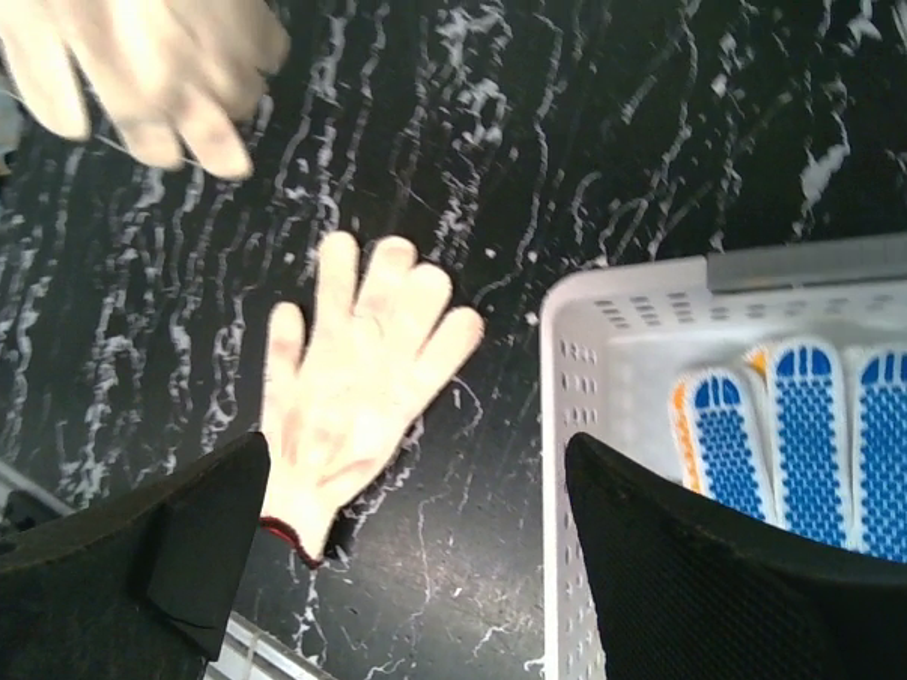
Question: Compared with the gripper, is the dark red cuff farther left?
Answer: yes

Question: Relative position in the image: is the basket @ (624, 330) right or left of the dark red cuff?
Answer: right

Question: Toward which side of the frame must the basket @ (624, 330) be moved to get to the glove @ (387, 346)? Say left or right.
Answer: left

Question: Answer down or up: on screen, which way is the dark red cuff from the basket @ (624, 330)?
Answer: down

Question: Hey, if I nudge the gripper 30 cm forward, are the fingertips going to end up past the glove?
Answer: yes

Question: Down or up in the picture: which way must the glove go to end up at the dark red cuff?
Answer: down

